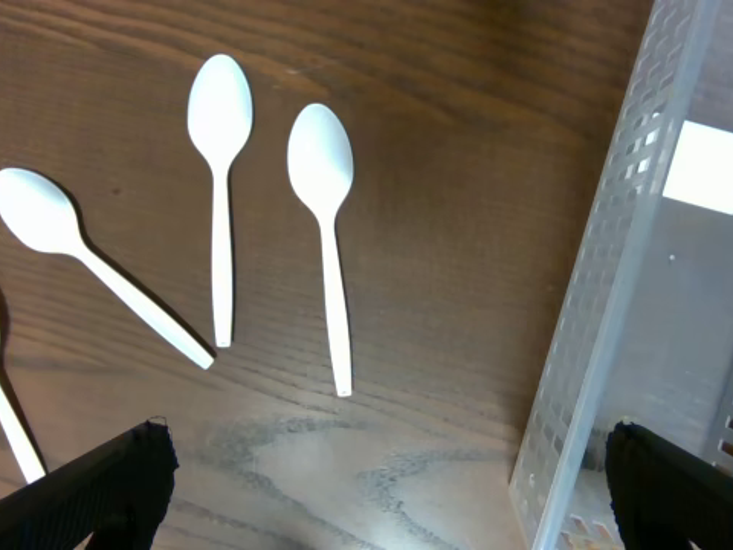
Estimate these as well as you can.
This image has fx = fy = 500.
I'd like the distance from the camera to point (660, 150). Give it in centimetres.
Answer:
Approximately 19.8 centimetres.
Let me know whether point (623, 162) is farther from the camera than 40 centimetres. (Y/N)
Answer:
N.
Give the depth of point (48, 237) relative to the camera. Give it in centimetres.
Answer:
29.2 centimetres from the camera.
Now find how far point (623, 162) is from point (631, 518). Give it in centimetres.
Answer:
~20.6 centimetres
